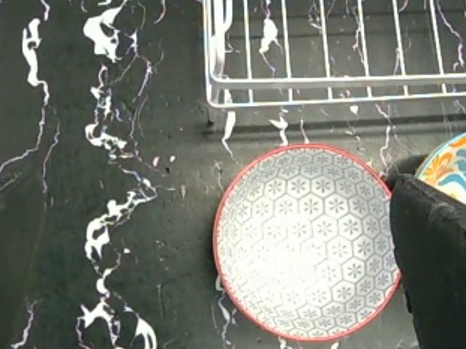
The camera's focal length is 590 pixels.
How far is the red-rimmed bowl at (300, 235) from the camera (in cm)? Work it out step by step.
Actual size ≈ 11.6 cm
Edges: (293, 145), (315, 340)
Size in the image = √((315 - 293)² + (340 - 145)²) = 196 px
Depth = focal length · actual size / size in the image = 590 · 11.6 / 196 = 34.9 cm
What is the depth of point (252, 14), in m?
0.449
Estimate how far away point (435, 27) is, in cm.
45.2
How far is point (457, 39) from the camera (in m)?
0.453
